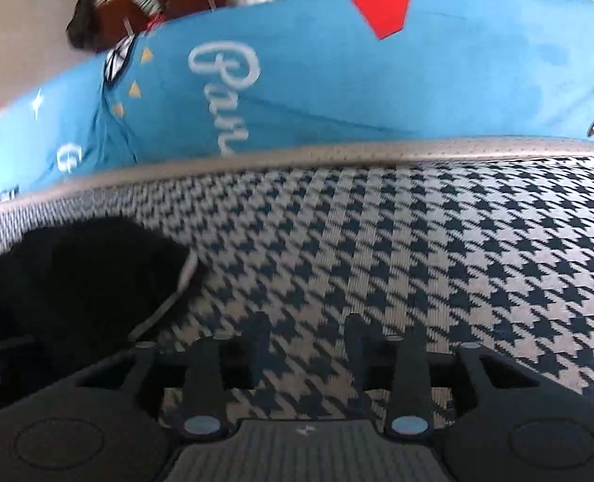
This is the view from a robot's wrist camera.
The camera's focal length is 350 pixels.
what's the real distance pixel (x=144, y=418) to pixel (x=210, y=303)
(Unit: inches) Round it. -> 7 inches
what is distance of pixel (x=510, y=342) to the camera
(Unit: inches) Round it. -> 6 inches
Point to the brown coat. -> I can't find the brown coat in this picture.
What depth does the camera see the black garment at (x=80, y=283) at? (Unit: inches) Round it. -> 8 inches
